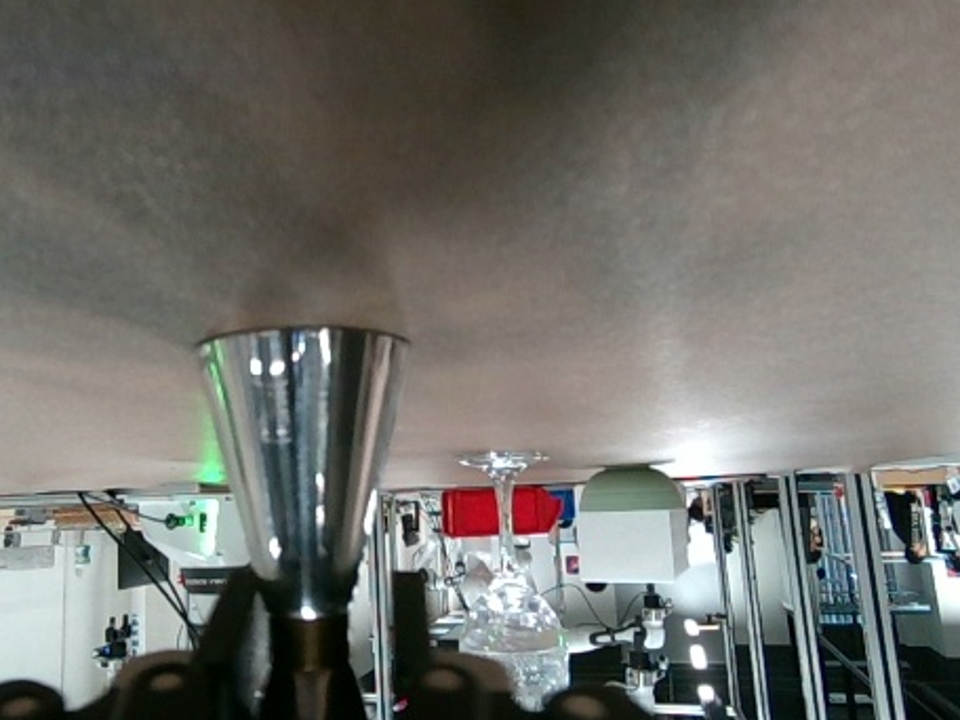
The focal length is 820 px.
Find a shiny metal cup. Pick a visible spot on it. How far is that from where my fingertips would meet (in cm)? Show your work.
Where the fingertips would meet: at (325, 650), depth ≈ 16.4 cm
Shiny metal cup: at (302, 396), depth ≈ 13.4 cm
Ahead = object depth - fingertip depth = 13.4 - 16.4 = -3.0 cm
Right of the fingertips ≈ -0.2 cm
Down from the fingertips ≈ -5.3 cm
Distance = sqrt(ahead^2 + right^2 + down^2) = sqrt((-3.0)^2 + (-0.2)^2 + (-5.3)^2) = 6.1 cm
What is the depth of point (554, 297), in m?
0.124
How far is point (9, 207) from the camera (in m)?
0.077
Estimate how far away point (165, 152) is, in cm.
6.7
